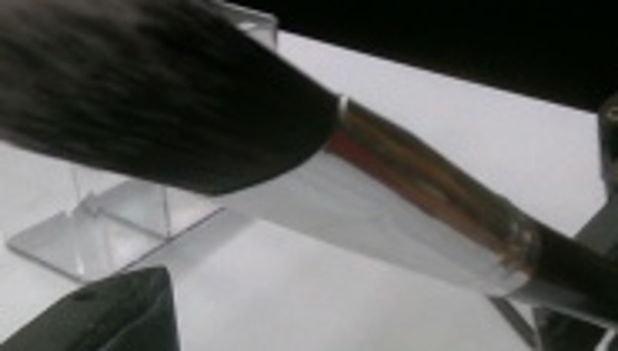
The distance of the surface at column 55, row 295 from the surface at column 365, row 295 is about 5.0 inches.
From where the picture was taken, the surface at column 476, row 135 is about 17.8 inches away.
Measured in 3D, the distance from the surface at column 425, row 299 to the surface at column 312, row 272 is 2.1 inches.
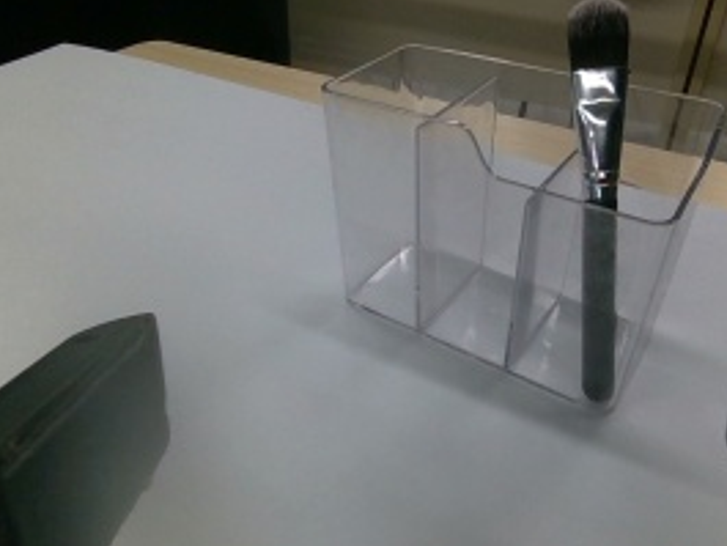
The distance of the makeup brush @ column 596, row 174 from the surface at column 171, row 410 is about 7.1 inches.
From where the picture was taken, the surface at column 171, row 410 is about 9.2 inches away.
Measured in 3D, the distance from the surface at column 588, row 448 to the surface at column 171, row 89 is 16.9 inches.
